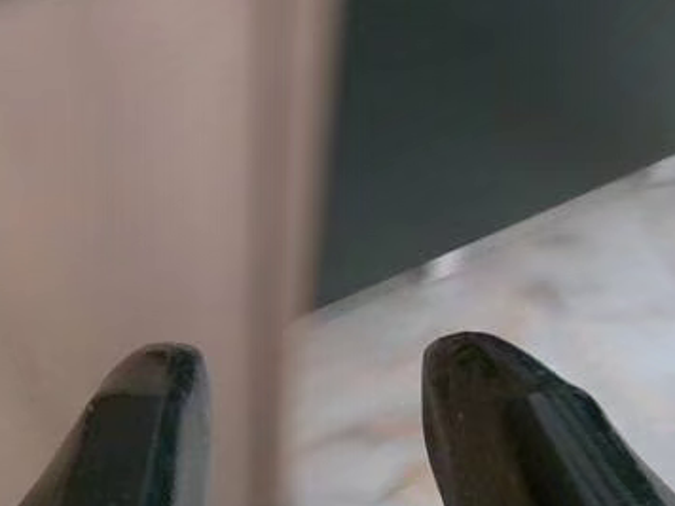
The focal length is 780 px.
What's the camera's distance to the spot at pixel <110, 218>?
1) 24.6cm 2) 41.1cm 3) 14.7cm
1) 24.6cm
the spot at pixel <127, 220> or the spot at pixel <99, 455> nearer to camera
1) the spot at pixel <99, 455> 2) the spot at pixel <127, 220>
1) the spot at pixel <99, 455>
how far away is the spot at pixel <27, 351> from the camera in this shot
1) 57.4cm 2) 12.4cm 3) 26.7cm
3) 26.7cm
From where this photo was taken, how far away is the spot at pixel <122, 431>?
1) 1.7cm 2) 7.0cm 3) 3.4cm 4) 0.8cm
2) 7.0cm
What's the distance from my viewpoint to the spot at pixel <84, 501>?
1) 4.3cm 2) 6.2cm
2) 6.2cm
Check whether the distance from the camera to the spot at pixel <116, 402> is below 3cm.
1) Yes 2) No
2) No
